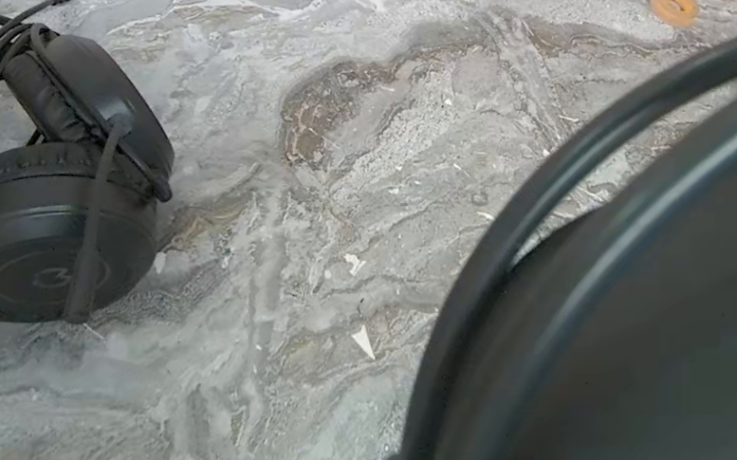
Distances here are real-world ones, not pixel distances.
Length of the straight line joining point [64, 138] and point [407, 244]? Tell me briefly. My estimate is 214 millimetres.
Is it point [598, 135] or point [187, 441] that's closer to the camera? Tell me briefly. The closer one is point [598, 135].
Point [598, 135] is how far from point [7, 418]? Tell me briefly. I'd say 361 millimetres.
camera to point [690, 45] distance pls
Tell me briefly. Roughly 584 millimetres.
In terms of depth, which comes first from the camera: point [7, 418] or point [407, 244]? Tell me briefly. I'd say point [7, 418].
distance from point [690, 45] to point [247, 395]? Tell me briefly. ~501 millimetres
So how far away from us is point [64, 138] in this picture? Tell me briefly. Estimated at 338 millimetres.
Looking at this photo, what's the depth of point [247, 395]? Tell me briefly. The depth is 385 millimetres.
